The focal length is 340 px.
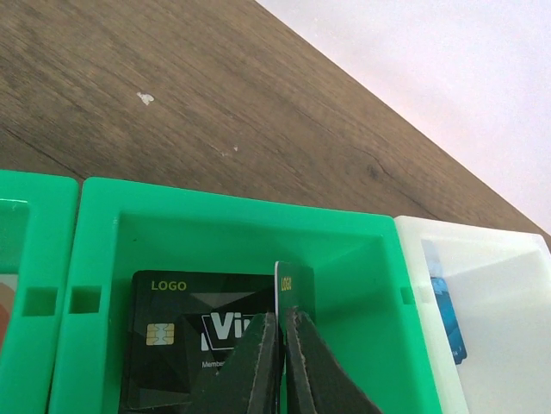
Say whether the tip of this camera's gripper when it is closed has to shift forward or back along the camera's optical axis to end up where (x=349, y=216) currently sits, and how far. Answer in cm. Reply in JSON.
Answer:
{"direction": "forward", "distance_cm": 4.2}

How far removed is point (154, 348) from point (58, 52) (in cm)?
17.8

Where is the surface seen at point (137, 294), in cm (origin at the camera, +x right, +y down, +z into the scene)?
(-6.0, 3.5, 14.1)

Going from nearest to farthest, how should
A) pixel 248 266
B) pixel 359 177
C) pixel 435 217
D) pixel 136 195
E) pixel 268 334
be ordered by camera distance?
pixel 268 334, pixel 136 195, pixel 248 266, pixel 359 177, pixel 435 217

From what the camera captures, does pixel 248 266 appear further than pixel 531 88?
No

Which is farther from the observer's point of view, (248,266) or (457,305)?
(457,305)

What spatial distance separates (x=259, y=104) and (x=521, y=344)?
0.230 metres

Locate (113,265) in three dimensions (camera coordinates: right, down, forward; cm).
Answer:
(-4.4, 1.5, 9.0)

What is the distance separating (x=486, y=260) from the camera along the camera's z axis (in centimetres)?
20.8

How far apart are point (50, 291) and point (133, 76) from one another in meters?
0.171

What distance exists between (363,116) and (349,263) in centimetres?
18.9

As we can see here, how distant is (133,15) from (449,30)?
24.3cm

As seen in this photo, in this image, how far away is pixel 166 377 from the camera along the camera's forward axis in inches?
5.29

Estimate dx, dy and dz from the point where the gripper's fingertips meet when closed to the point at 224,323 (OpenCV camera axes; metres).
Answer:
(-0.025, 0.017, 0.058)

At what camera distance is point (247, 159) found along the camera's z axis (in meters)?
0.225

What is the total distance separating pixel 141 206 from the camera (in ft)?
0.326

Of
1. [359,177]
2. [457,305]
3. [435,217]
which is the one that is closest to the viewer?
[457,305]

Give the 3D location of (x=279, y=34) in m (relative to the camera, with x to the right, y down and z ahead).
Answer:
(0.000, -0.156, 0.299)

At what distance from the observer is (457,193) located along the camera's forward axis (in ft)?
1.056

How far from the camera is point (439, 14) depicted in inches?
10.41

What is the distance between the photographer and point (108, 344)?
0.277 feet

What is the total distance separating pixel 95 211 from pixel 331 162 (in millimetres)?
194

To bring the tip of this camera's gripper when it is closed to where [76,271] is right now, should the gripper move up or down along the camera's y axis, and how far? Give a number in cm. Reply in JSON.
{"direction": "up", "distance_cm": 1.9}

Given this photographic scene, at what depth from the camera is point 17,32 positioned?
0.622ft

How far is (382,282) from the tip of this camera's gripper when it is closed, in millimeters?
60

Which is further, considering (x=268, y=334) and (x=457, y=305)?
(x=457, y=305)

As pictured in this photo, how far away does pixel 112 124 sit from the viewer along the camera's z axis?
0.192m
